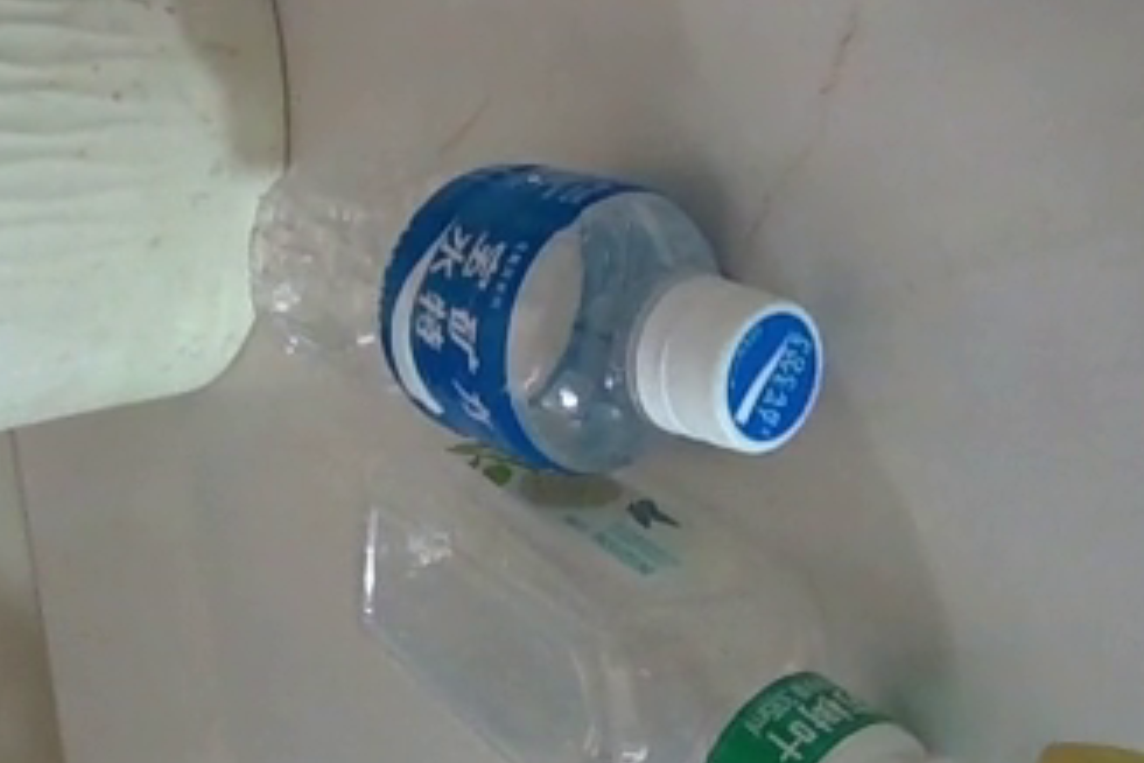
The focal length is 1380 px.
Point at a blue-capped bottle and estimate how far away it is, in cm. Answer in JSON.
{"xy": [544, 306], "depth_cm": 27.0}
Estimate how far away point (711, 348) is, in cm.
24.8
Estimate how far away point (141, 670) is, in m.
0.628
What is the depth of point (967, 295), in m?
0.255
